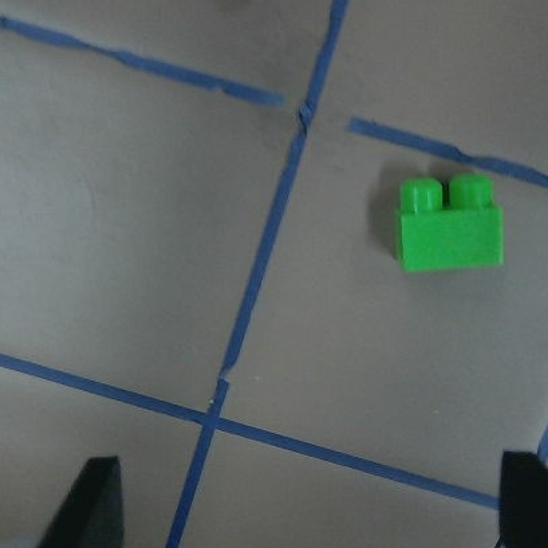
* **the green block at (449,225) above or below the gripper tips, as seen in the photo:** above
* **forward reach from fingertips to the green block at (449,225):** 242mm
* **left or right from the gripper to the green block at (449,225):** right
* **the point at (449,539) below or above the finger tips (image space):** below
